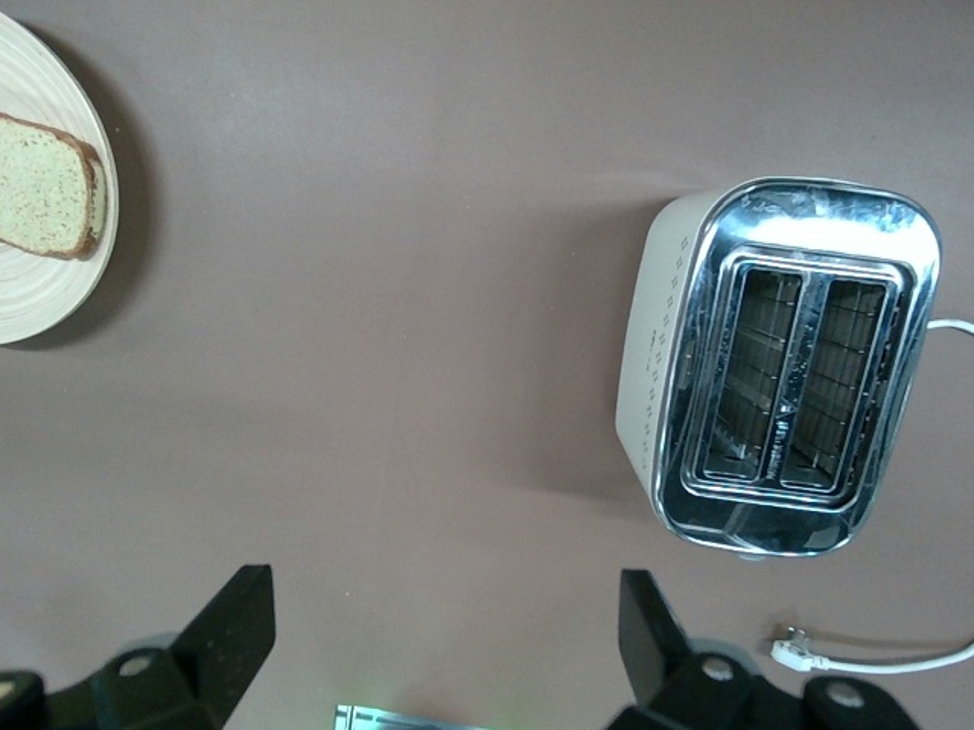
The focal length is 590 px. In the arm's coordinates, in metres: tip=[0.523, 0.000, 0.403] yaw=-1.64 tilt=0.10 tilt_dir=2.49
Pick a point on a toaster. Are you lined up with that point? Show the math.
Toaster: at (783, 300)
Going straight down, the gripper lands at: (497, 345)
Gap right in the image ≈ 0.190 m
Gap up in the image ≈ 0.056 m
Image right, in the arm's axes = (cos(yaw), sin(yaw)) = (cos(-1.64), sin(-1.64)) = (-0.069, -0.998)
Image up, in the arm's axes = (-sin(yaw), cos(yaw)) = (0.998, -0.069)
Move = gap right × image right + gap up × image up = 0.190 × (-0.069, -0.998) + 0.056 × (0.998, -0.069) = (0.043, -0.193) m
Target = tip + move = (0.523, 0.000) + (0.043, -0.193) = (0.566, -0.193) m
Distance to move = √(0.043² + (-0.193)²) = 0.198 m
Lined up (within 0.02 m)? 0.198 ≥ 0.02, so no
